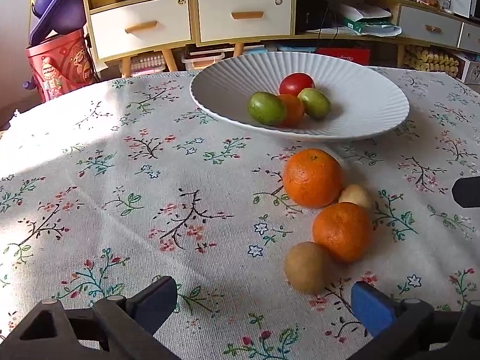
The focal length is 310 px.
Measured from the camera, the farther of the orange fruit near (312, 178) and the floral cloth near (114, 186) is the floral cloth.
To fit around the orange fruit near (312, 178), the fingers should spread 1.6 inches.
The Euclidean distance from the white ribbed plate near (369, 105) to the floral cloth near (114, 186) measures 9.9 inches.
